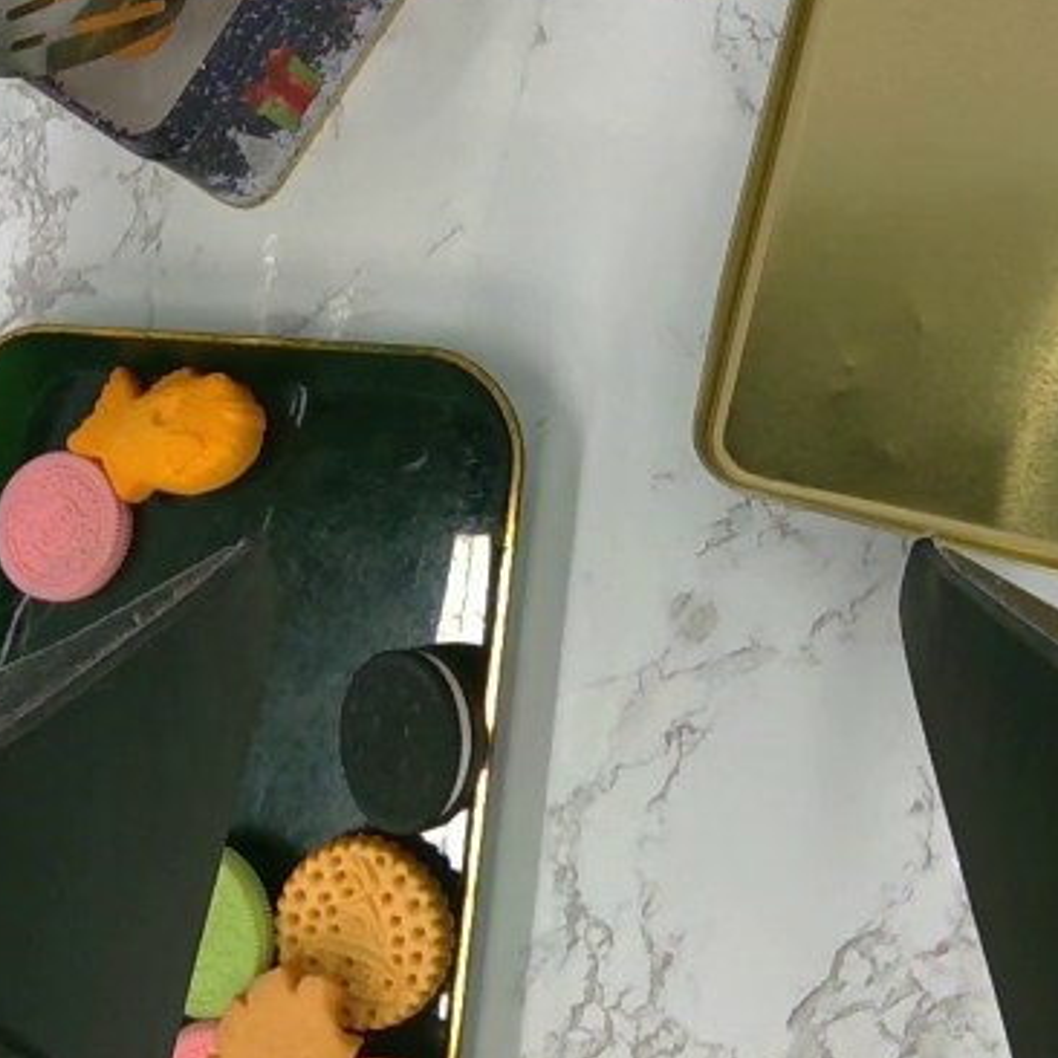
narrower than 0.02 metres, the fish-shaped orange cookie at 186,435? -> no
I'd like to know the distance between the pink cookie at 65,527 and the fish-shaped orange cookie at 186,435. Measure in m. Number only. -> 0.055
